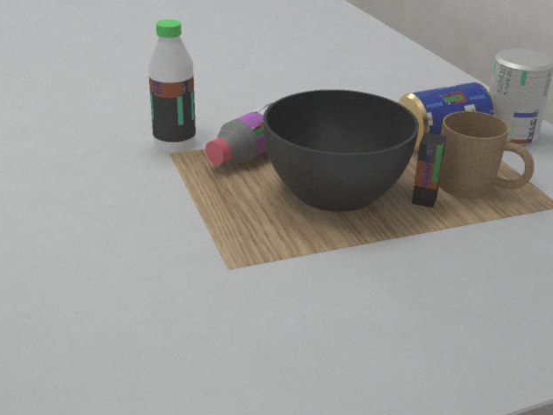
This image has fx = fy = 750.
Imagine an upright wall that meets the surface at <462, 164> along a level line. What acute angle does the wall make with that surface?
3 deg.
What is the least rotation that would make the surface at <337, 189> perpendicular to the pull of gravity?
69 deg.
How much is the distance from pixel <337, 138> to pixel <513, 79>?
23.7 centimetres.
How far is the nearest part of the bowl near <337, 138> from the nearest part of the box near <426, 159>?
0.4 centimetres.
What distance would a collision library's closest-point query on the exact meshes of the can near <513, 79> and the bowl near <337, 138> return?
17.1 centimetres.
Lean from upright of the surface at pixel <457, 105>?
45 deg.
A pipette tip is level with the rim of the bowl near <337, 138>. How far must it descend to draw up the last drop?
8.6 centimetres.
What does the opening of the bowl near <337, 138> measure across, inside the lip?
16.5 centimetres.
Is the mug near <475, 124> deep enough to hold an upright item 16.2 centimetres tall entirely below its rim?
Nope.
